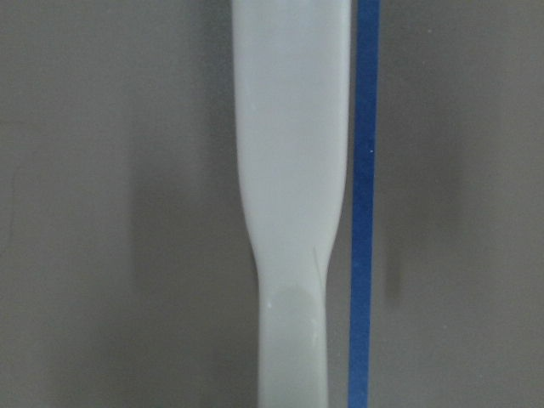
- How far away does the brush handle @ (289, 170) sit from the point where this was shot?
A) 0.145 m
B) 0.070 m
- A
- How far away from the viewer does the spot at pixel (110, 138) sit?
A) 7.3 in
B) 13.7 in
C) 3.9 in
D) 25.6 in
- A
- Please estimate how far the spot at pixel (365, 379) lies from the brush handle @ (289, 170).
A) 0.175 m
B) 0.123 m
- B
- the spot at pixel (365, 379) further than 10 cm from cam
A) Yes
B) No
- A
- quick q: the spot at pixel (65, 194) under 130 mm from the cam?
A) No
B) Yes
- A
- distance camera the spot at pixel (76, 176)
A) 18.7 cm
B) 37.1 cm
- A
